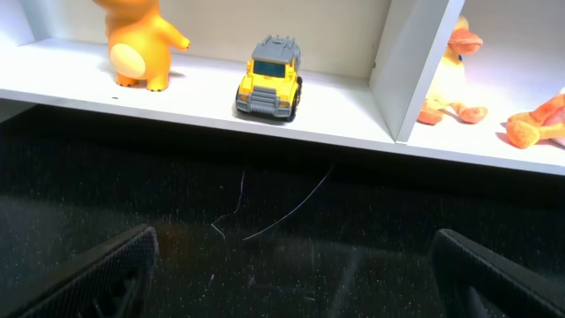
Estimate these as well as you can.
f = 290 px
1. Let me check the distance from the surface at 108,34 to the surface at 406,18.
That's roughly 323 mm.
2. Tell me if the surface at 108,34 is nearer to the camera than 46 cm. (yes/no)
Yes
